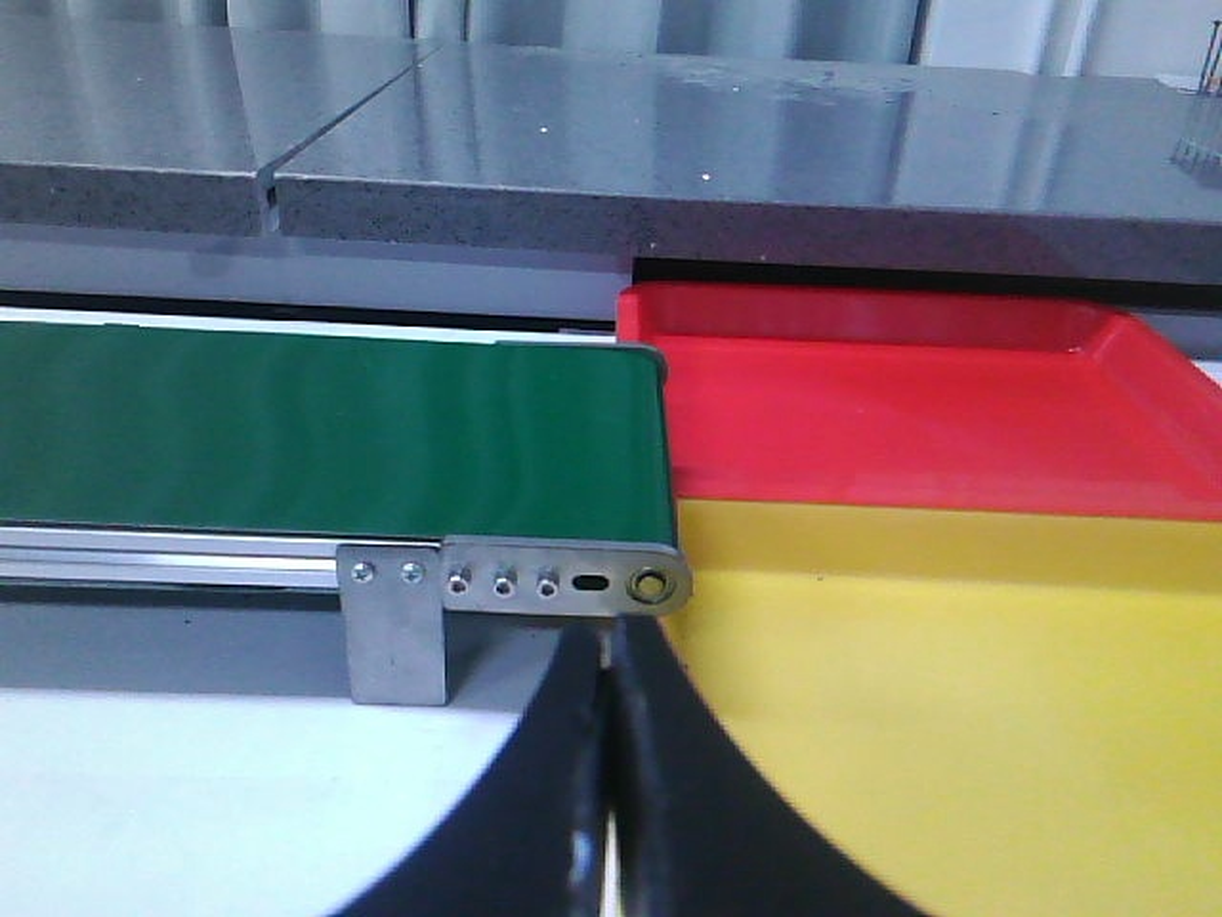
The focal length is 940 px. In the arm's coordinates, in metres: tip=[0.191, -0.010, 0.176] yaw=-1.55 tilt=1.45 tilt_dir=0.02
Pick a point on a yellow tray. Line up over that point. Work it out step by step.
Yellow tray: at (955, 707)
Going straight down, the gripper lands: below the picture
Gap right in the picture ≈ 0.122 m
Gap up in the picture ≈ 0.166 m
Picture right, in the arm's axes = (cos(yaw), sin(yaw)) = (cos(-1.55), sin(-1.55)) = (0.021, -1.000)
Picture up, in the arm's axes = (-sin(yaw), cos(yaw)) = (1.000, 0.021)
Move = gap right · picture right + gap up · picture up = 0.122 · (0.021, -1.000) + 0.166 · (1.000, 0.021) = (0.169, -0.119) m
New position = tip + move = (0.191, -0.010) + (0.169, -0.119) = (0.360, -0.129) m
Length of the move = √(0.169² + (-0.119)²) = 0.207 m
Lined up already (within 0.02 m)? 0.207 ≥ 0.02, so no
